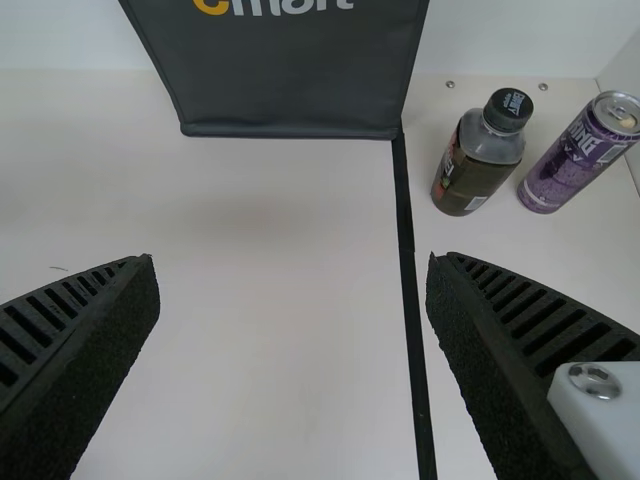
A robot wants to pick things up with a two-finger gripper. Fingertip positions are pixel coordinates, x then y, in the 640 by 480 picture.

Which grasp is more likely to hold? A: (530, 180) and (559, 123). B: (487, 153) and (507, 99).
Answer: B

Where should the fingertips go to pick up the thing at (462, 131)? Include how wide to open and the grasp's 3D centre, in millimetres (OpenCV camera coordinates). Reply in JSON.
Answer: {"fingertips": [[453, 118], [541, 142]], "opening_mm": 87, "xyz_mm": [171, -106, 380]}

